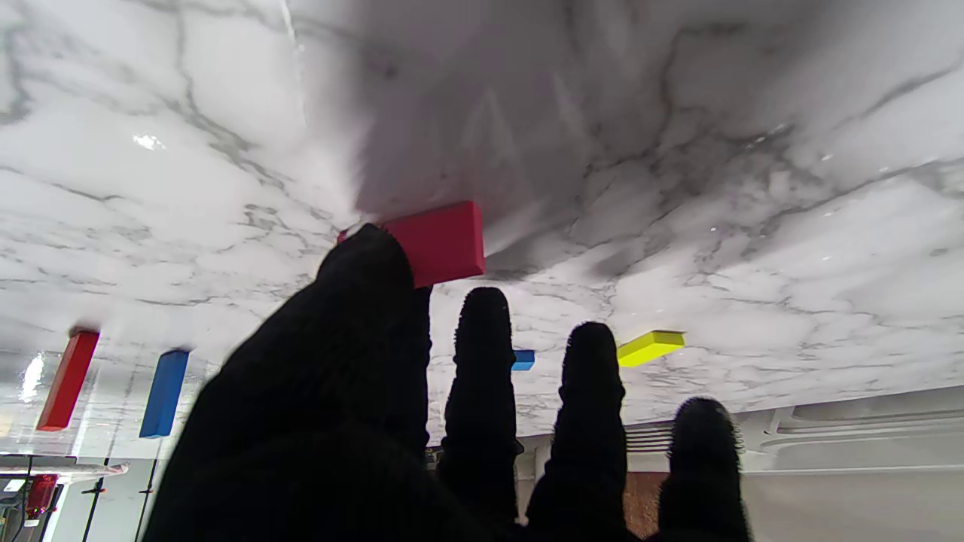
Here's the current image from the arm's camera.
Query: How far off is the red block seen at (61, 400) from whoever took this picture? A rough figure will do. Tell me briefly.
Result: I'd estimate 175 mm.
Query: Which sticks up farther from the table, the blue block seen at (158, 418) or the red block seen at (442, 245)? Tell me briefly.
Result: It's the blue block.
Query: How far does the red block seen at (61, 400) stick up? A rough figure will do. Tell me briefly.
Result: I'd say 41 mm.
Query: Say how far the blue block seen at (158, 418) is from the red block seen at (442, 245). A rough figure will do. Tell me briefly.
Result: Looks like 193 mm.
